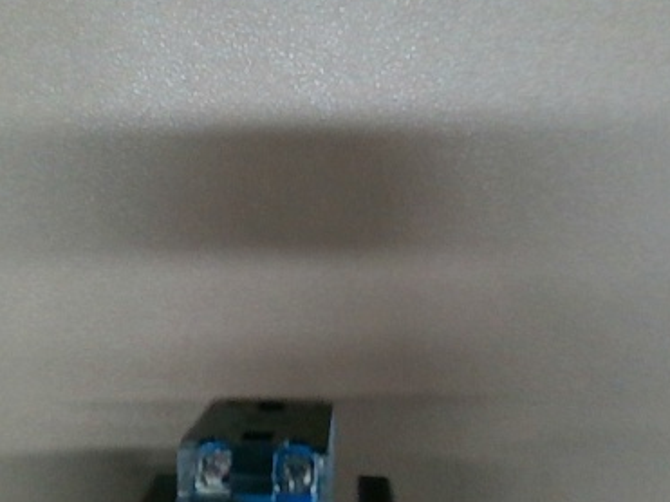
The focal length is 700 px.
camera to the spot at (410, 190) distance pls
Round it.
roughly 16 centimetres
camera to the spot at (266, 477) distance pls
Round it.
roughly 13 centimetres
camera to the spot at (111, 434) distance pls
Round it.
roughly 16 centimetres
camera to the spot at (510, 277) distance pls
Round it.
roughly 16 centimetres
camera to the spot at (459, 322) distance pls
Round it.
roughly 16 centimetres
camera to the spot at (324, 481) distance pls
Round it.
roughly 14 centimetres
